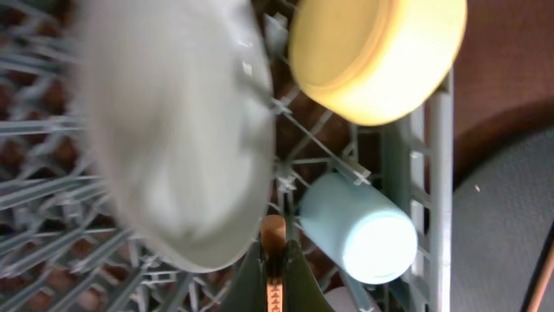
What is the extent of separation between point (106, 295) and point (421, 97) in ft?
1.13

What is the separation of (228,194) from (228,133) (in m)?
0.05

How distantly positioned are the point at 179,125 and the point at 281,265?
115 millimetres

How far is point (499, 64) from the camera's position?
276 mm

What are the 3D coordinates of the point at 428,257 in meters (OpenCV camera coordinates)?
(0.114, 0.076, 0.210)

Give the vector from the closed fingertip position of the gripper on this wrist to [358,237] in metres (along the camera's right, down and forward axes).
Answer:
(0.054, 0.019, 0.089)

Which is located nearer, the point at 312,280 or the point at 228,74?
the point at 312,280

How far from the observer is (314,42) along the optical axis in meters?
0.18

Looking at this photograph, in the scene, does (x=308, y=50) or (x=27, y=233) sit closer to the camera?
(x=308, y=50)

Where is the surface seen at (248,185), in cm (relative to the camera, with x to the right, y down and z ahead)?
(-2.3, 2.3, 22.5)

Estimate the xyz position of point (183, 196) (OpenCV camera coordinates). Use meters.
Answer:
(-0.053, 0.023, 0.161)

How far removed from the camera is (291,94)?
10.47 inches

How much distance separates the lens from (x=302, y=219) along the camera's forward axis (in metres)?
0.27

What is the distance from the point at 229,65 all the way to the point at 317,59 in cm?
7.5

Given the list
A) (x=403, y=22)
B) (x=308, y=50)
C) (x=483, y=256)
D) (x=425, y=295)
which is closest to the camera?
(x=403, y=22)

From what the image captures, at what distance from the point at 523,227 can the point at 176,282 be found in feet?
1.22

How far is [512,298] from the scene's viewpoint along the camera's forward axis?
307 millimetres

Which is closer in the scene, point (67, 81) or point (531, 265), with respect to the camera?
point (67, 81)

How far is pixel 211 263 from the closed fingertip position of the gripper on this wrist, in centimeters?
6.8

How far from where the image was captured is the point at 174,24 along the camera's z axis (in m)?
0.16

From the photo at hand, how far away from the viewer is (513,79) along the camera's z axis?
0.913ft

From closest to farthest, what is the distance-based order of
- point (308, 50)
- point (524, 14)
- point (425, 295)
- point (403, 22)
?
point (403, 22)
point (308, 50)
point (425, 295)
point (524, 14)

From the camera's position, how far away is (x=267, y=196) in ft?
0.77

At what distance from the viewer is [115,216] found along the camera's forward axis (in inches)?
11.23

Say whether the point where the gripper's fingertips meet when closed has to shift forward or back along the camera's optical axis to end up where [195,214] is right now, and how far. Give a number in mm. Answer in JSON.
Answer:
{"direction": "forward", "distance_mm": 72}

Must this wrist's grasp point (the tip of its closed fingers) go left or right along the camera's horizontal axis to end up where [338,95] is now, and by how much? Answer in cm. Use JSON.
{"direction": "right", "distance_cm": 3.9}

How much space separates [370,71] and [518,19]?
23.1 centimetres
